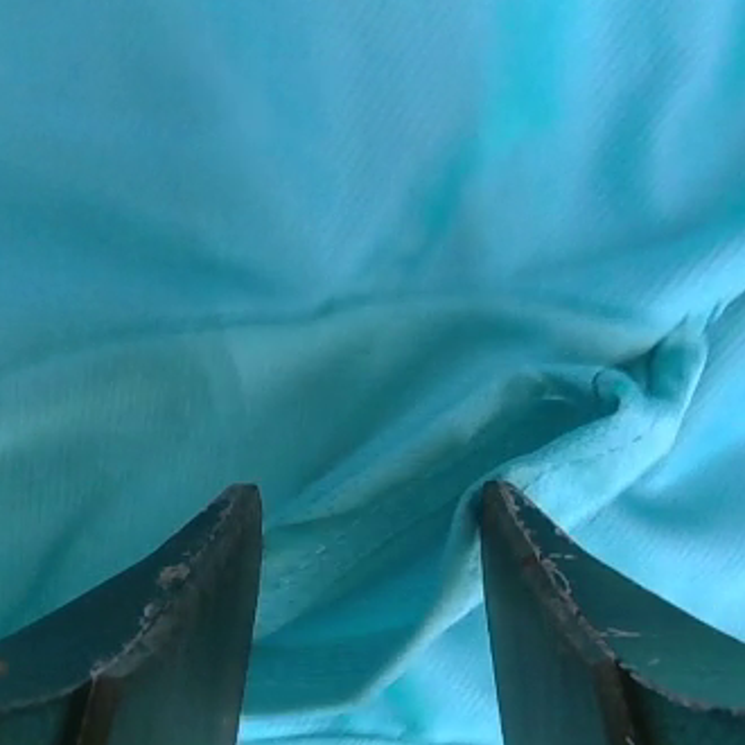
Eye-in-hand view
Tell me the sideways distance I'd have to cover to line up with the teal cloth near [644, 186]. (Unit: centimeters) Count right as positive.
+5.1

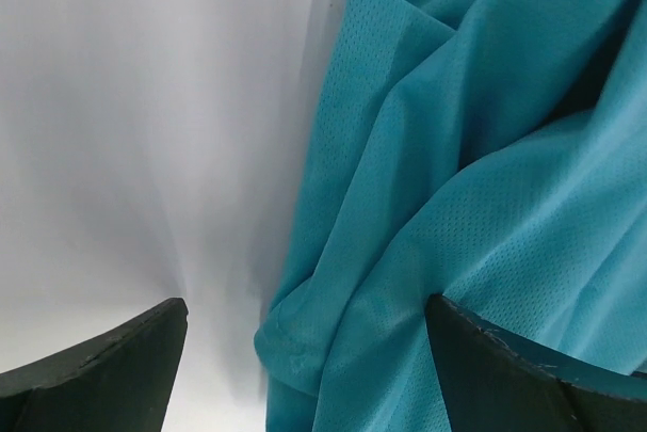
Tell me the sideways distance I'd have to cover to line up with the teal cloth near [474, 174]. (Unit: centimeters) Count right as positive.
+4.8

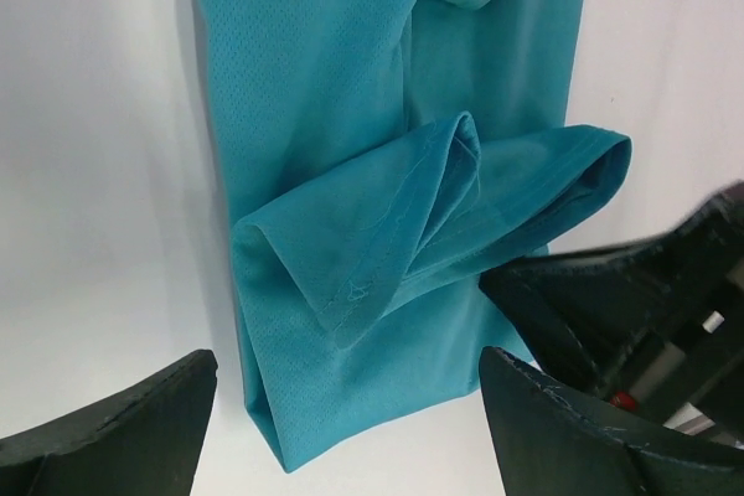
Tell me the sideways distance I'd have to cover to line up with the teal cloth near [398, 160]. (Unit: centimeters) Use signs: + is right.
+2.0

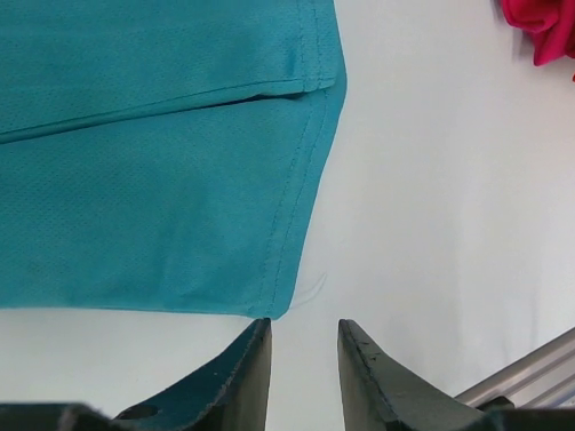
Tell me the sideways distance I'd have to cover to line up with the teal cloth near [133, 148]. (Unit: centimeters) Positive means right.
-6.8

